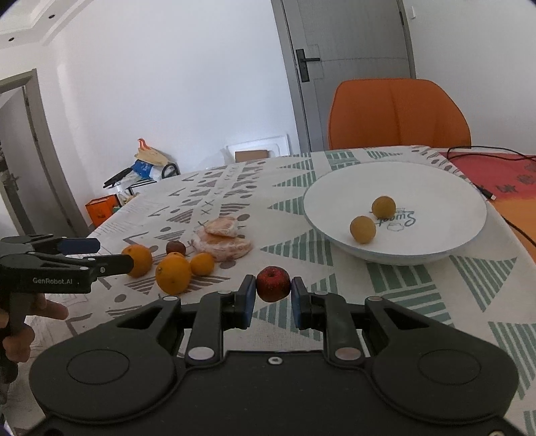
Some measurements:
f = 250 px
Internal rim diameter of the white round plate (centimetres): 19cm
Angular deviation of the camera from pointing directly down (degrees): 60°
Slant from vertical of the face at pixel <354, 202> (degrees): 65°
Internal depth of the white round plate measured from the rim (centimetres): 3cm
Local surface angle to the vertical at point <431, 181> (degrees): 58°
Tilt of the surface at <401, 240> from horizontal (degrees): 1°
